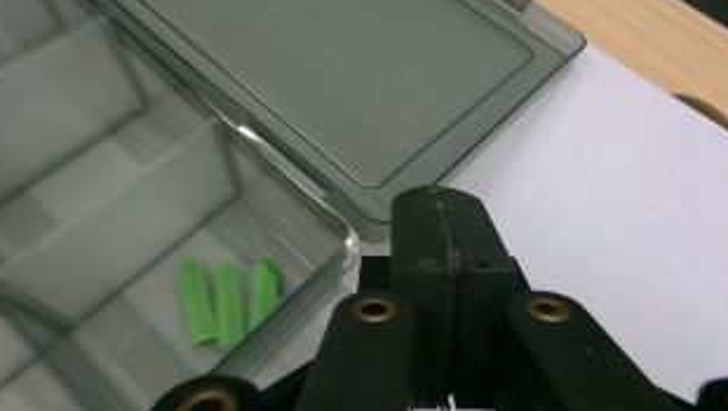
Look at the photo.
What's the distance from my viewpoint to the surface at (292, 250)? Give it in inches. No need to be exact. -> roughly 6 in
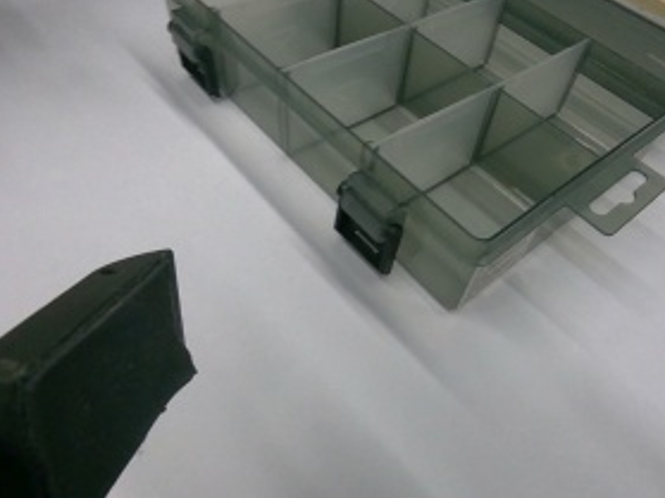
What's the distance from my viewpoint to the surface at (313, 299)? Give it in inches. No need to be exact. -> roughly 7 in
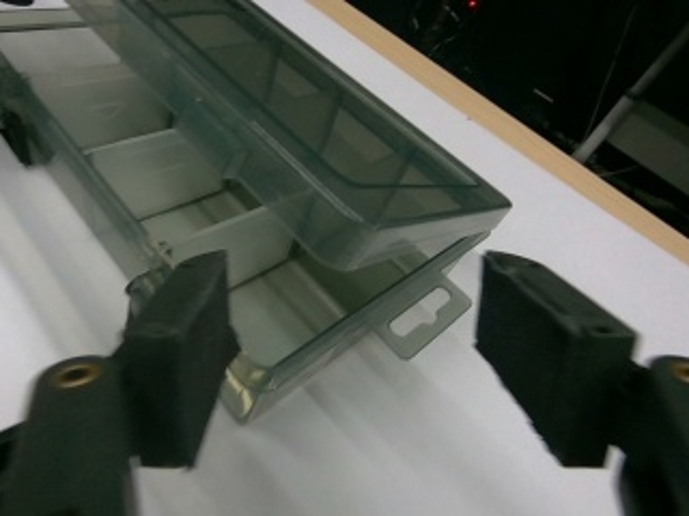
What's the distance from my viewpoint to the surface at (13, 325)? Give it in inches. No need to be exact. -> roughly 6 in
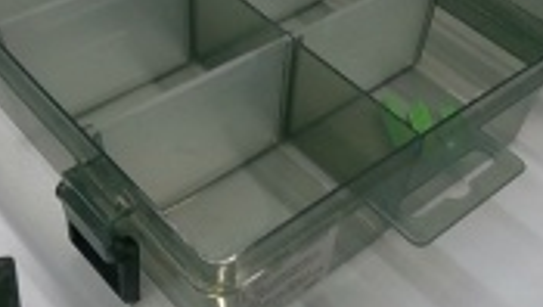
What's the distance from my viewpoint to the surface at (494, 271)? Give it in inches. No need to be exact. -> roughly 7 in
